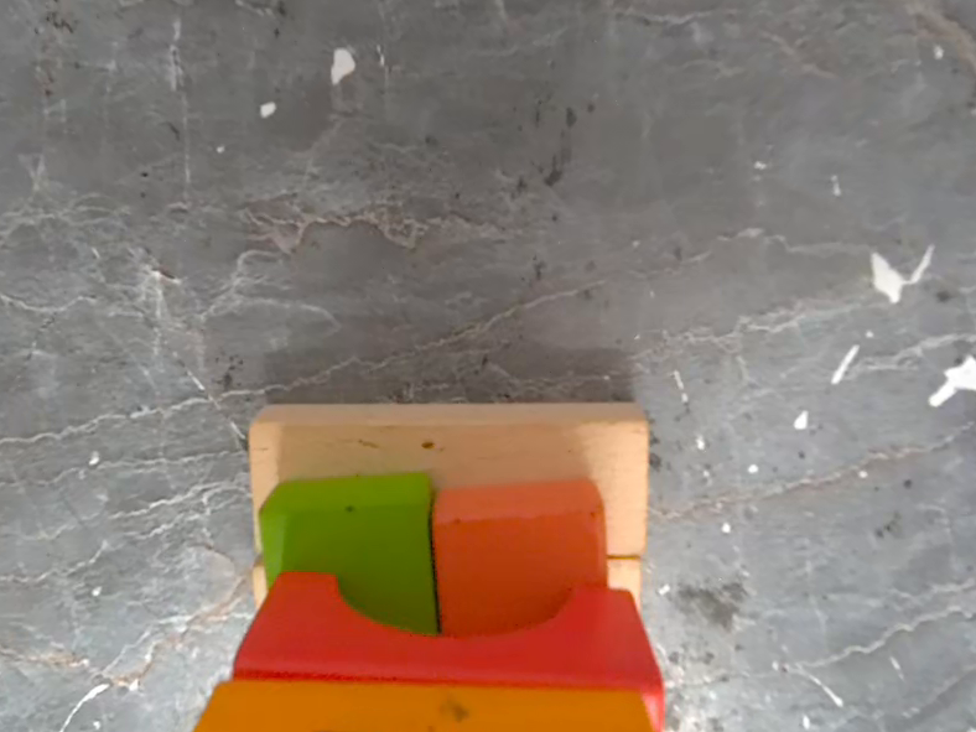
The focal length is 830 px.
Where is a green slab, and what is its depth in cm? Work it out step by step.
Pixel: (352, 540)
Edges: (261, 556), (432, 553)
Apparent size = sqrt((432 - 261)^2 + (556 - 553)^2) = 171 px
Physical size ≈ 3.0 cm
Distance = focal length * physical size / apparent size = 830 * 3.0 / 171 = 14.6 cm
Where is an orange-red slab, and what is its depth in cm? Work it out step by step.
Pixel: (513, 546)
Edges: (434, 563), (605, 552)
Apparent size = sqrt((605 - 434)^2 + (563 - 552)^2) = 171 px
Physical size ≈ 2.9 cm
Distance = focal length * physical size / apparent size = 830 * 2.9 / 171 = 14.1 cm
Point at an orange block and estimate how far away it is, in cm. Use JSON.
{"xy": [429, 714], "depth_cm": 10.5}
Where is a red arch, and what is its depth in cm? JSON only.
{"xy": [445, 643], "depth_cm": 12.1}
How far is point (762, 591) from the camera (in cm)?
17.1
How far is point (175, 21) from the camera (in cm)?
15.9
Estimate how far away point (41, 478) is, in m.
0.176
